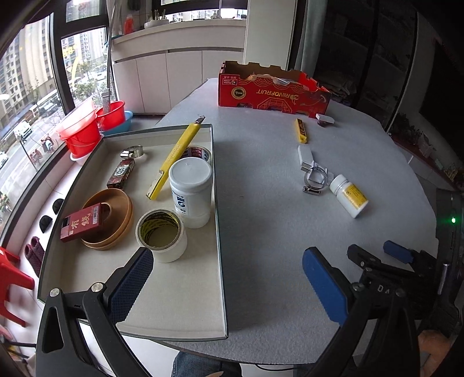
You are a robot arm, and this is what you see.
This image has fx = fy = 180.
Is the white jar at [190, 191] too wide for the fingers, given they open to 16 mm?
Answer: yes
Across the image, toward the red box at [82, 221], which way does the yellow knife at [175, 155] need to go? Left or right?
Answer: left
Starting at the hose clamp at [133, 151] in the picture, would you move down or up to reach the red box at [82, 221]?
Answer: down
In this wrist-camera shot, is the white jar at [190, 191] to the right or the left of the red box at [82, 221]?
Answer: right
